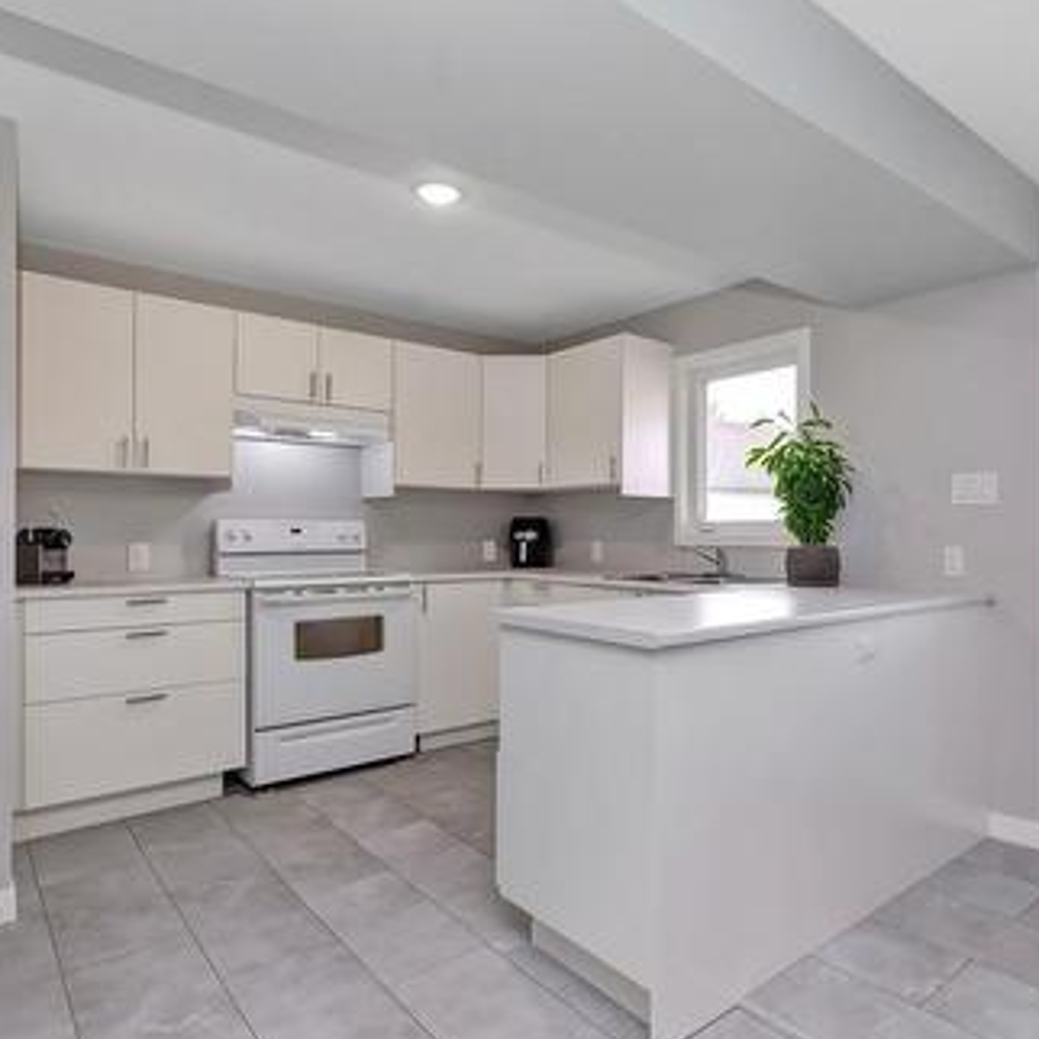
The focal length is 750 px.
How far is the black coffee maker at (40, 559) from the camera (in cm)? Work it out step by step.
Edge pixels: (43, 526), (43, 585)
Actual size ≈ 23.9 cm
Size in the image = 585 - 526 = 59 px
Depth = focal length · actual size / size in the image = 750 · 23.9 / 59 = 303.8 cm
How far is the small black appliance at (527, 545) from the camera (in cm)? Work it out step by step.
Edge pixels: (530, 516), (530, 569)
Actual size ≈ 32.8 cm
Size in the image = 569 - 516 = 53 px
Depth = focal length · actual size / size in the image = 750 · 32.8 / 53 = 464.2 cm
